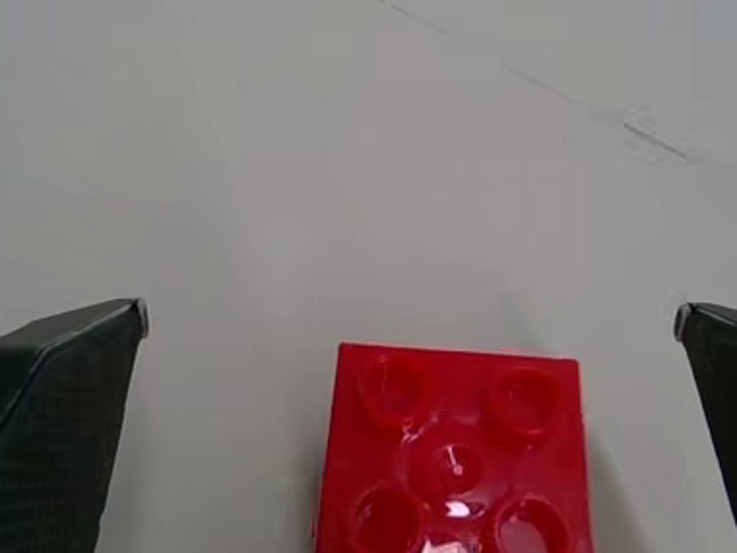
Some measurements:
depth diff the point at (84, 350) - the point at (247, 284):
-5.6 centimeters
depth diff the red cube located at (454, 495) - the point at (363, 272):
-5.0 centimeters
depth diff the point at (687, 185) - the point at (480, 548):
6.9 centimeters
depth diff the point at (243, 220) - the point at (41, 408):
7.8 centimeters
